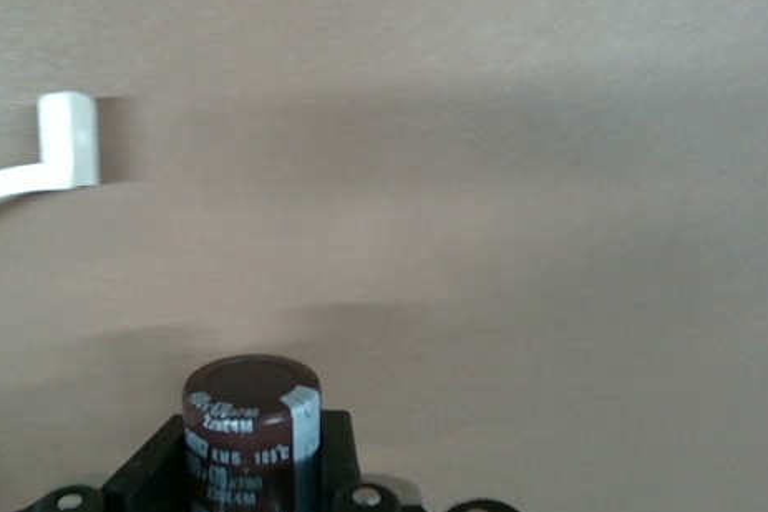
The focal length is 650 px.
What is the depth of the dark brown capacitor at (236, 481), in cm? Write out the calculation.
Real span ≈ 2.6 cm
Endpoints: (189, 481), (319, 481)
Span in pixels = 319 - 189 = 130 px
Depth = focal length · real span / span in pixels = 650 · 2.6 / 130 = 13.0 cm
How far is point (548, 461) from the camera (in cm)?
21.7
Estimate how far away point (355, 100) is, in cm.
19.2
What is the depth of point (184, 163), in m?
0.19
